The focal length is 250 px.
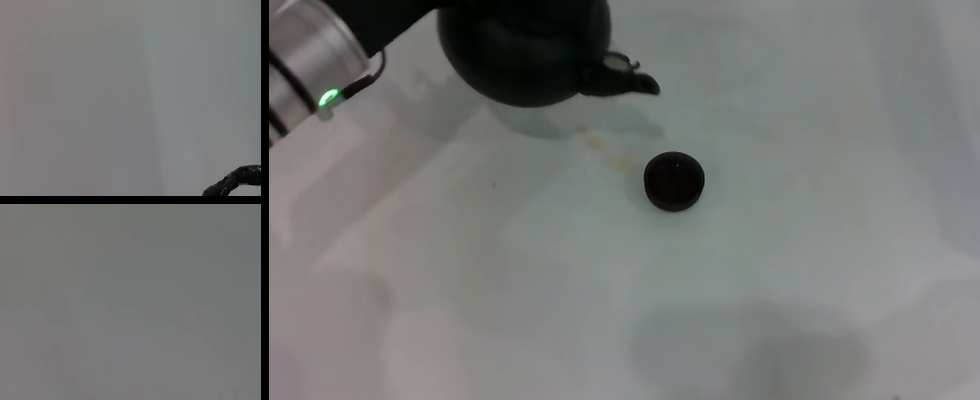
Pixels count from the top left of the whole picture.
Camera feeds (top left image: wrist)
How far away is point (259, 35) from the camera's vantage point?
0.56m

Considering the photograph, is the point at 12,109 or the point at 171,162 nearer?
the point at 12,109

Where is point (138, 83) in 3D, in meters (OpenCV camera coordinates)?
(0.019, -0.027, 0.428)

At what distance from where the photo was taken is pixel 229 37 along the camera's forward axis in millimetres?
532

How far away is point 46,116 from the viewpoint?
0.32m

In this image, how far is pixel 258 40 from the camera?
1.866ft

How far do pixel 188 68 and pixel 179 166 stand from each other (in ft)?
0.64

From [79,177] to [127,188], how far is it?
0.09 meters

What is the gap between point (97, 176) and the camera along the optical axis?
1.182 feet

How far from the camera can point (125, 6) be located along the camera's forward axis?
0.40m

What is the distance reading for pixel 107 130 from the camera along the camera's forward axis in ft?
1.24

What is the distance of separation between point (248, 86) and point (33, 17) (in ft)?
1.65

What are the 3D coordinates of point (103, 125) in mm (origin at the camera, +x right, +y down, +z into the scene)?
(-36, 39, 371)

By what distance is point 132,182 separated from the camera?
40.3 cm

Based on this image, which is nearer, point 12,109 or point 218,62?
point 12,109

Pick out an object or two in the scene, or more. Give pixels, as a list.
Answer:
- rough dark handle [237,182]

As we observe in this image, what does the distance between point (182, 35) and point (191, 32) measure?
0.02 meters
